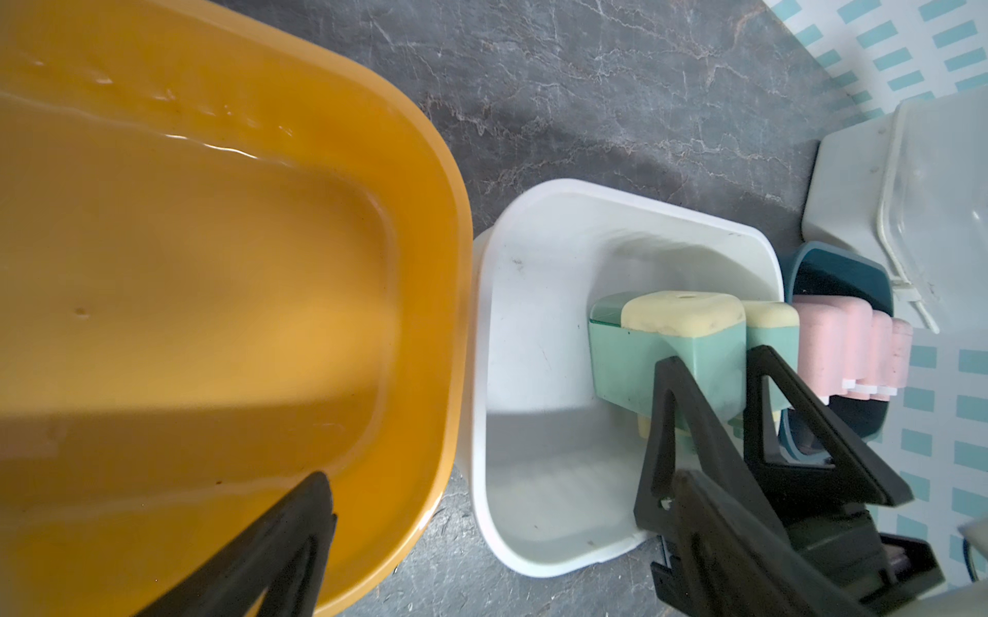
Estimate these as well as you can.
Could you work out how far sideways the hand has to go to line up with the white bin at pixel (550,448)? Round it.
Right 3 cm.
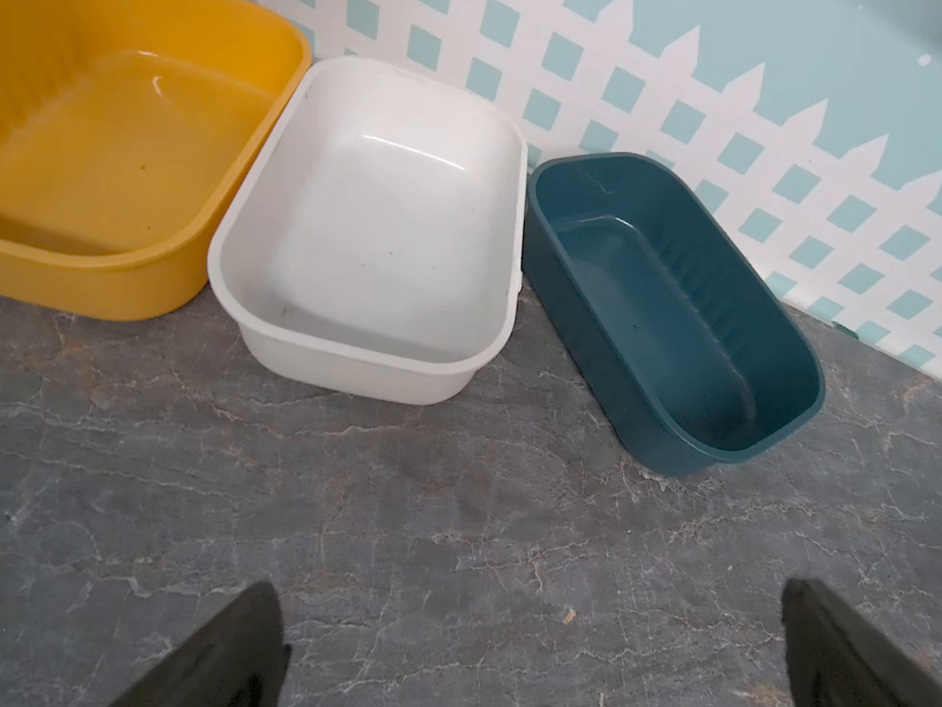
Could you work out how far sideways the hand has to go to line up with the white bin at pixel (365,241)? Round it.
Left 12 cm.
